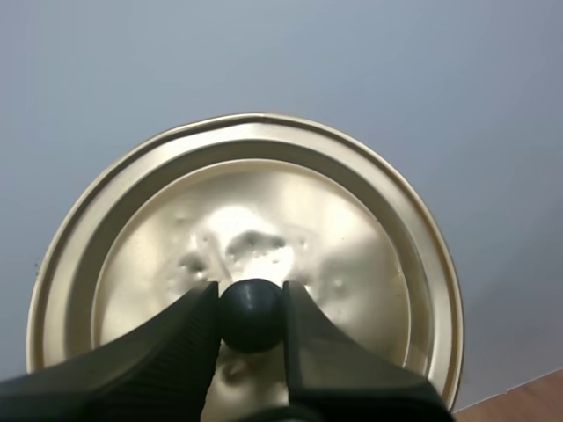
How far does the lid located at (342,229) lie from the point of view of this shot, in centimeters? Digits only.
15.0
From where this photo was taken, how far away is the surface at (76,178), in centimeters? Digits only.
30.9
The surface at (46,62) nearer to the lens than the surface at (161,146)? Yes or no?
no
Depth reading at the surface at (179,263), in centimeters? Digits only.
14.4
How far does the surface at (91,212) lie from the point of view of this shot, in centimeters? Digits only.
13.8
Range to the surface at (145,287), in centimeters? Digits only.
14.3
